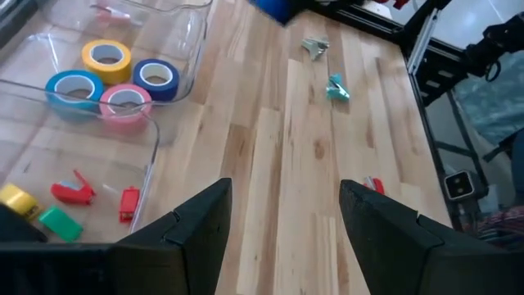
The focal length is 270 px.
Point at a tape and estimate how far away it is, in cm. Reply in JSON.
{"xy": [150, 68], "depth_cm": 38.5}
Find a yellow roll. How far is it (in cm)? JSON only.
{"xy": [102, 49], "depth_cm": 37.8}
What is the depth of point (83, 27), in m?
0.413
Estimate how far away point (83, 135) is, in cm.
33.4
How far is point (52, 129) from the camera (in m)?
0.325
